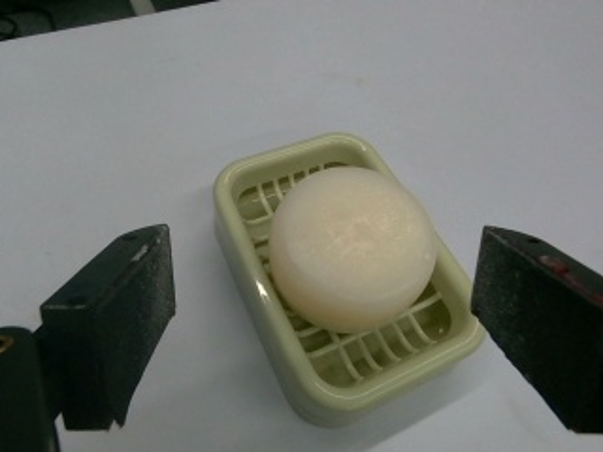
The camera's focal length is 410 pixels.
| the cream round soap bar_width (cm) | 6.5 |
